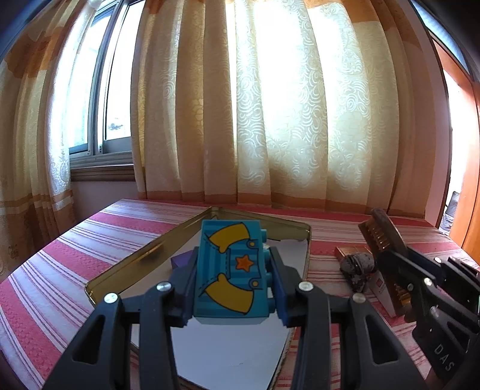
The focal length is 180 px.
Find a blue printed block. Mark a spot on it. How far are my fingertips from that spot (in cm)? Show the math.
Where the fingertips would meet: pixel (234, 253), depth ≈ 13.1 cm
Blue printed block: pixel (231, 270), depth ≈ 9.5 cm
Ahead = object depth - fingertip depth = 9.5 - 13.1 = -3.6 cm
Right of the fingertips ≈ -0.2 cm
Down from the fingertips ≈ 0.0 cm
Total distance = sqrt(ahead^2 + right^2 + down^2) = sqrt((-3.6)^2 + (-0.2)^2 + 0.0^2) = 3.6 cm
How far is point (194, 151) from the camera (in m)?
0.466
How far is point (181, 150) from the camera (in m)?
0.460
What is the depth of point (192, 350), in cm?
12.9
